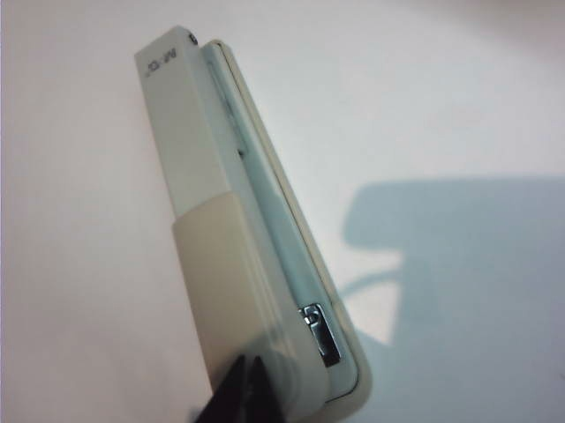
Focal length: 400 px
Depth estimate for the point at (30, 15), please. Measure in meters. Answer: roughly 0.25 m
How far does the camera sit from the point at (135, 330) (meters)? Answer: roughly 0.18 m
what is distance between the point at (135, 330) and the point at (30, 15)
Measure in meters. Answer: roughly 0.21 m
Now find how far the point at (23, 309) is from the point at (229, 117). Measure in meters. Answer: roughly 0.15 m
